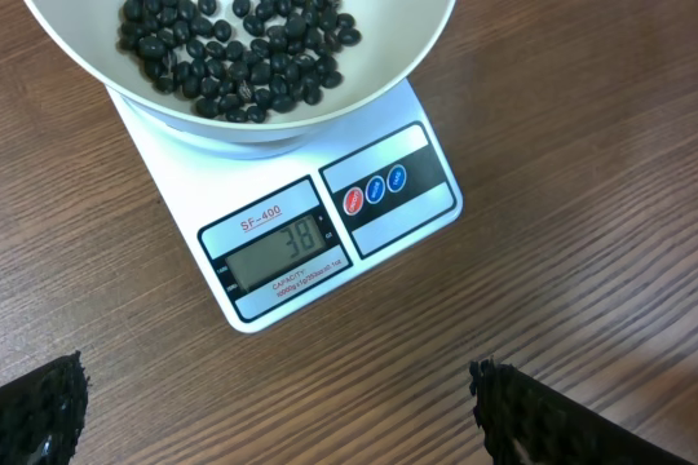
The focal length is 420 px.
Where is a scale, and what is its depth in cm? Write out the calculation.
Location: (294, 218)
Edge pixels: (173, 215), (412, 92)
Apparent size = sqrt((412 - 173)^2 + (215 - 92)^2) = 269 px
Real size ≈ 15.0 cm
Depth = focal length * real size / apparent size = 420 * 15.0 / 269 = 23.4 cm
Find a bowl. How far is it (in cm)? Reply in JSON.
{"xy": [400, 25], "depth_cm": 18.5}
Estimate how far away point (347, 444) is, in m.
0.240
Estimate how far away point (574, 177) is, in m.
0.278
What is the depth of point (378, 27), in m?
0.204
